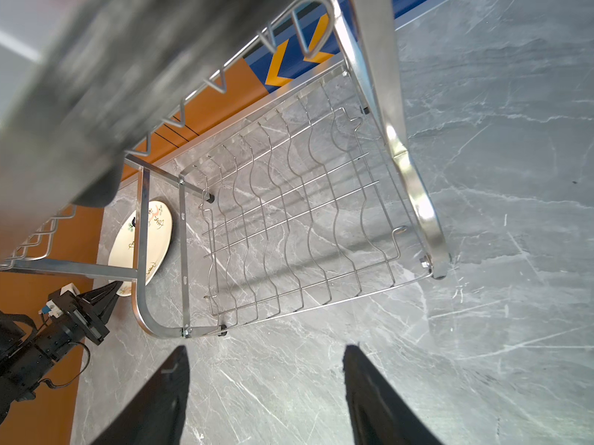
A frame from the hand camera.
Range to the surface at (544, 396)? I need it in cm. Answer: The surface at (544, 396) sits about 24.5 centimeters away.
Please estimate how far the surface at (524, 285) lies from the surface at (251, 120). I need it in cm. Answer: Just about 44.5 centimeters.
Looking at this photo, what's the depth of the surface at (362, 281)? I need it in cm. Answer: The depth is 32.6 centimeters.
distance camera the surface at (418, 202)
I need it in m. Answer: I'd say 0.181 meters.
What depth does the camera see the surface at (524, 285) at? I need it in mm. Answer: About 266 millimeters from the camera.
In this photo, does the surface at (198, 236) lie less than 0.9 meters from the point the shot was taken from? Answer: yes
